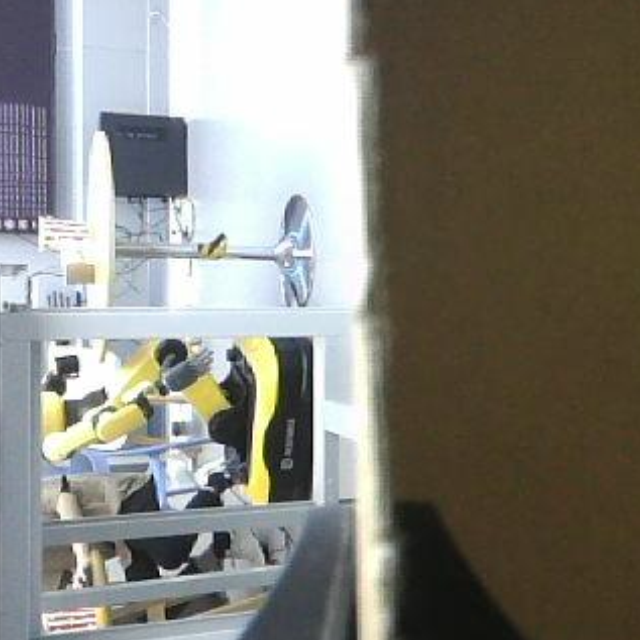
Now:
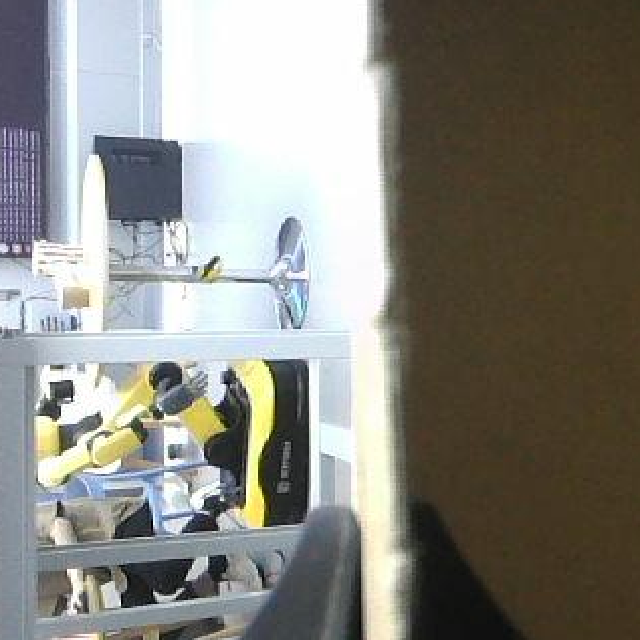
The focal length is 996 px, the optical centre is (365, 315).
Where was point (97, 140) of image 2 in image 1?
[104, 116]
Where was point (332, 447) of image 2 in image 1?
[336, 424]
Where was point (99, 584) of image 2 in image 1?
[104, 559]
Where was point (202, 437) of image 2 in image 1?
[207, 413]
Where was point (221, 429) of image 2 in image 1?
[225, 405]
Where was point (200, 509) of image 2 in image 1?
[205, 486]
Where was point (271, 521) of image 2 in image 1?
[275, 498]
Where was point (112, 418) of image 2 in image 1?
[117, 394]
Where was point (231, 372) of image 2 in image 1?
[236, 349]
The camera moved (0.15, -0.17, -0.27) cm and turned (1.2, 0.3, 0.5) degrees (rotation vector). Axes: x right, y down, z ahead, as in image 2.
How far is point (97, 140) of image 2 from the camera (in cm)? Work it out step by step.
Same point in image 1: (104, 116)
Lens distortion: small
With the camera's turn undone = (104, 116) rotated by (-1.2, -0.3, -0.5) degrees = (98, 140)
Parallax in x = 98 - 97 = 1 px, too small to triangulate
Depth ≈ 518.8 cm
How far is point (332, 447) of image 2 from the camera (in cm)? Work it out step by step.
Same point in image 1: (336, 424)
Lens distortion: small
With the camera's turn undone = (336, 424) rotated by (-1.2, -0.3, -0.5) degrees = (332, 445)
Parallax in y = 445 - 447 = -2 px, too small to triangulate
Depth ≈ 286.0 cm
